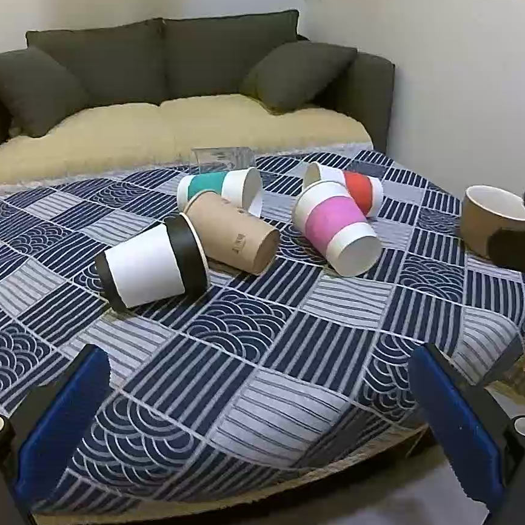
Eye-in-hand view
Is the width of the pink cup seen at (328, 217) above 10 cm? Return a boolean.
=> false
Say the depth of the brown cup seen at (237, 239). (in cm) Digits only.
=> 35.3
From this vantage point, how far off is the pink cup seen at (328, 217)? (in cm) Digits only.
=> 37.3
